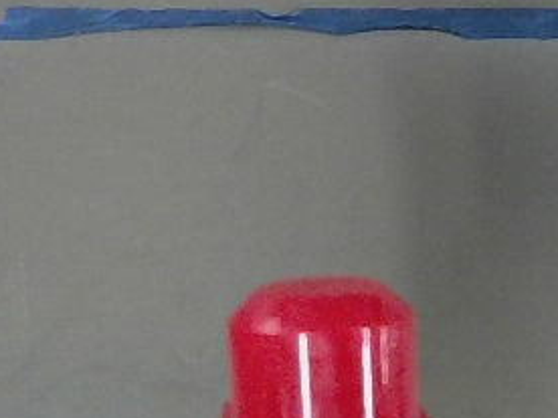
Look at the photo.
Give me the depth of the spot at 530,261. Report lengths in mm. 303 millimetres.
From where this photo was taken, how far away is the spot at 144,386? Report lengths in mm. 282 millimetres.
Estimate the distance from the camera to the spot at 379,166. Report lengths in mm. 297 millimetres.
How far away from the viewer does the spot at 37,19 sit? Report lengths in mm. 285 millimetres.
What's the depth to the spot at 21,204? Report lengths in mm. 281 millimetres.
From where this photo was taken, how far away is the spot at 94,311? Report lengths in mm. 282 millimetres.
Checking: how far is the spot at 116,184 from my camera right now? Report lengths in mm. 285 millimetres.
